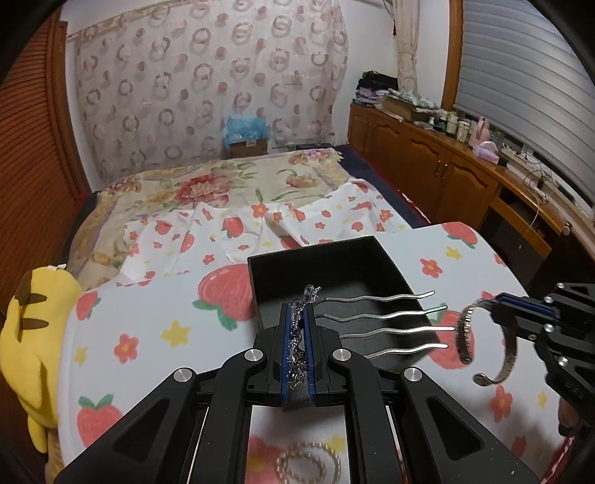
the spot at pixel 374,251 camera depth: 22.1 centimeters
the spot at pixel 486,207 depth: 90.7 centimeters
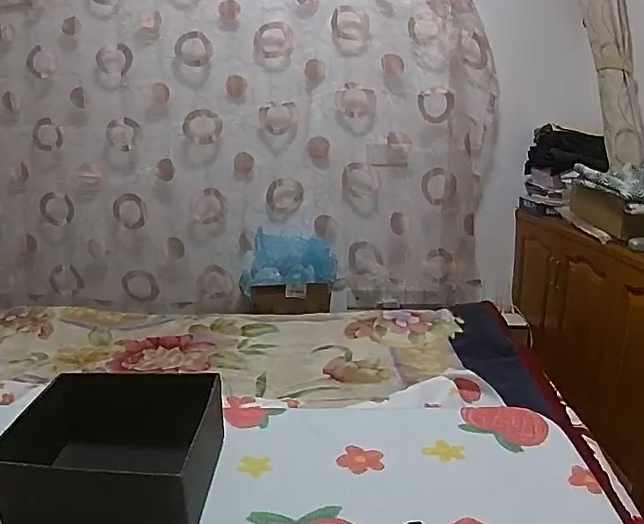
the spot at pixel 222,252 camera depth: 221.8 centimeters
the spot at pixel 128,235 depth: 215.3 centimeters
